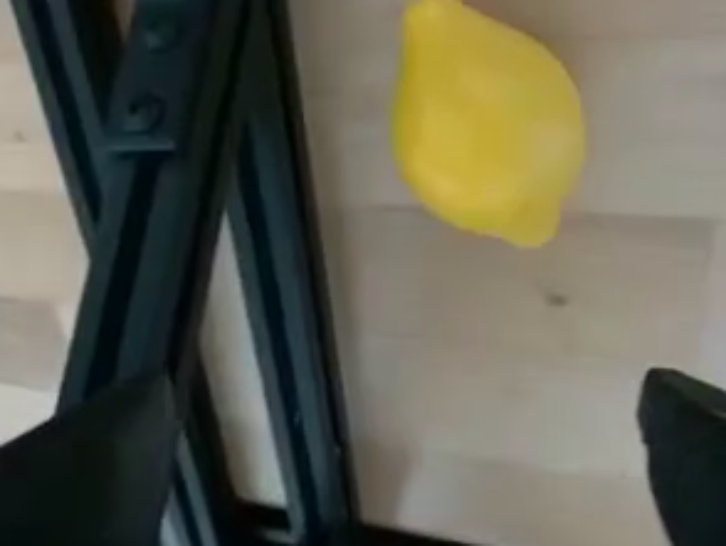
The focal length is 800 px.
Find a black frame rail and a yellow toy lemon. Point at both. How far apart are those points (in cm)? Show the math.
Black frame rail: at (183, 105), depth ≈ 16.7 cm
Yellow toy lemon: at (490, 122), depth ≈ 17.5 cm
Offset in the image plane ≈ 6.6 cm
Depth offset = 17.5 - 16.7 = 0.8 cm
Total distance = sqrt(offset in the image plane^2 + depth offset^2) = sqrt(6.6^2 + 0.8^2) = 6.6 cm
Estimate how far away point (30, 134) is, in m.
0.263
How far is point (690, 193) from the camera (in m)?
0.197
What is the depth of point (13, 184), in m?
0.277
